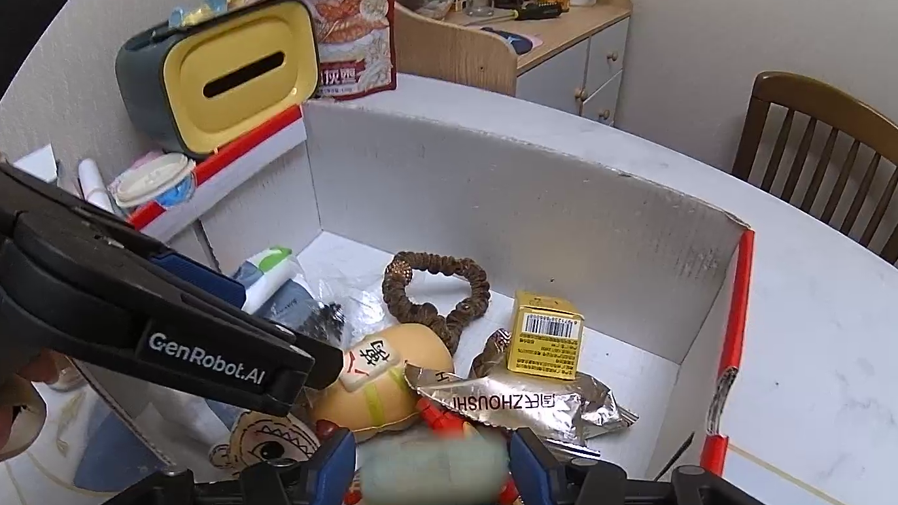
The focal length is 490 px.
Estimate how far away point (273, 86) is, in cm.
45.1
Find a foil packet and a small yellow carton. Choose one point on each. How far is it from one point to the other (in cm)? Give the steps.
Foil packet: at (574, 412), depth ≈ 19.8 cm
Small yellow carton: at (545, 324), depth ≈ 21.0 cm
Difference across the image ≈ 3.9 cm
Depth difference = 21.0 - 19.8 = 1.2 cm
Total distance = √(difference across the image² + depth difference²) = √(3.9² + 1.2²) = 4.1 cm
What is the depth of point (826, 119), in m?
0.648
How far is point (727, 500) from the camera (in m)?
0.074
